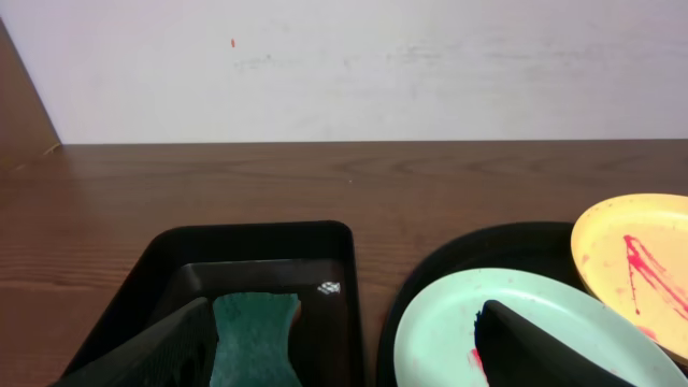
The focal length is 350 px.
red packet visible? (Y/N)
N.
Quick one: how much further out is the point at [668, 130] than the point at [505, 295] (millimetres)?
~291mm.
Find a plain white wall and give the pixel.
[431, 65]
